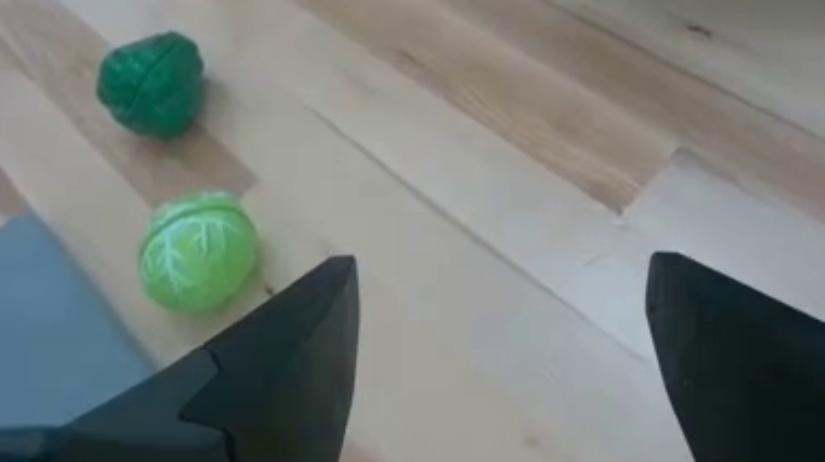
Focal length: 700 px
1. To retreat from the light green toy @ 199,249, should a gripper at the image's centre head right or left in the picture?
right
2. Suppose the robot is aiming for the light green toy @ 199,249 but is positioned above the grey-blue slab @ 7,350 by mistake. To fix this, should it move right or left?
right
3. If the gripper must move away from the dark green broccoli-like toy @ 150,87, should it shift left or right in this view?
right
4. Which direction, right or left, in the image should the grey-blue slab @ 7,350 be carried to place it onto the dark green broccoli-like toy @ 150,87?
right
